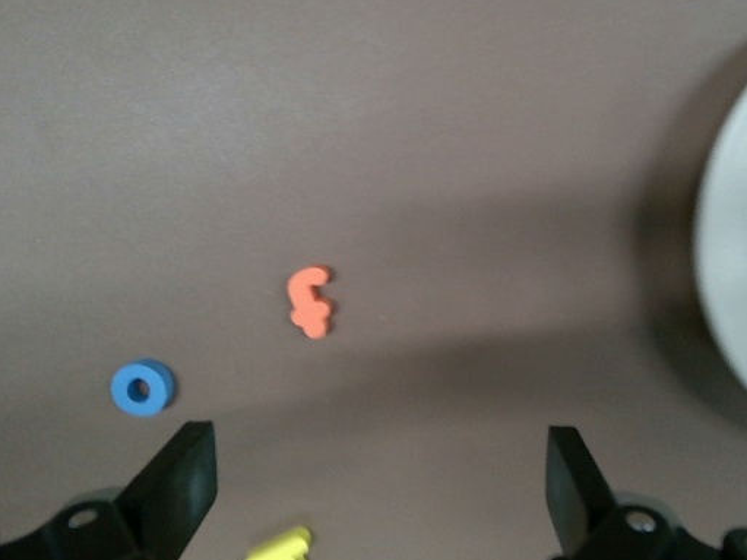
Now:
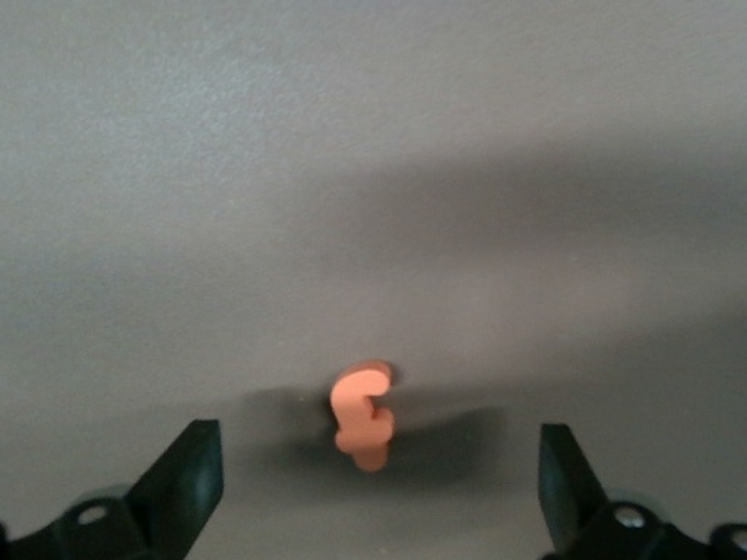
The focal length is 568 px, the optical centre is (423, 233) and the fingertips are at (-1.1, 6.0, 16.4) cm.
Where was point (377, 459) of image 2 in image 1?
[320, 329]
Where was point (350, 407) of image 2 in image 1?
[300, 293]
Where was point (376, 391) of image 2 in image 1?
[318, 282]
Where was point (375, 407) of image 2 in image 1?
[317, 294]
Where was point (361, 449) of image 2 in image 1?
[308, 322]
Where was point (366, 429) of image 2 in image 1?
[311, 308]
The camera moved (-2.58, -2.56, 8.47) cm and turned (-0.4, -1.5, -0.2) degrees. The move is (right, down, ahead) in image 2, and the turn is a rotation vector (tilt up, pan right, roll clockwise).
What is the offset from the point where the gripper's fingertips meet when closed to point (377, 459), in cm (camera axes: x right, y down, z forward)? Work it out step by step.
Match in image 1: (320, 329)
Lens distortion: small
Corrected for the turn = (320, 329) rotated by (0.4, 1.5, 0.2) degrees = (335, 324)
Parallax in y = 324 - 459 = -135 px
Pixels from centre = 324 - 233 = 91 px
Depth = (focal length * move down - pixels from centre * move ahead) / parallax = (568 * (-2.56) - 91 * 8.47) / (-135) = (-1454.08 - 770.77) / (-135) = -2224.85 / (-135) = 16.5 cm
Right of the camera = (x - centre x) * depth / focal length = (377 - 423) * 16.5 / 568 = -1.3 cm
Down from the camera = (y - centre y) * depth / focal length = (459 - 233) * 16.5 / 568 = 6.6 cm
From the fingertips = (right, down, depth) - fingertips = (-1.3, 6.6, 16.5) - (-1.1, 6.0, 16.4) = (-0.2, 0.6, 0.1) cm
Is that point where the fingertips would close? yes
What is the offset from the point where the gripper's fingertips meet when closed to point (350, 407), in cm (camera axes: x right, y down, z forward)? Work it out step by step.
Match in image 1: (300, 293)
Lens distortion: small
Corrected for the turn = (300, 293) rotated by (0.4, 1.5, 0.2) degrees = (315, 288)
Parallax in y = 288 - 407 = -119 px
Pixels from centre = 288 - 233 = 55 px
Depth = (focal length * move down - pixels from centre * move ahead) / parallax = (568 * (-2.56) - 55 * 8.47) / (-119) = (-1454.08 - 465.85) / (-119) = -1919.93 / (-119) = 16.1 cm
Right of the camera = (x - centre x) * depth / focal length = (350 - 423) * 16.1 / 568 = -2.1 cm
Down from the camera = (y - centre y) * depth / focal length = (407 - 233) * 16.1 / 568 = 4.9 cm
From the fingertips = (right, down, depth) - fingertips = (-2.1, 4.9, 16.1) - (-1.1, 6.0, 16.4) = (-1.0, -1.1, -0.3) cm
Is that point where the fingertips would close? maybe
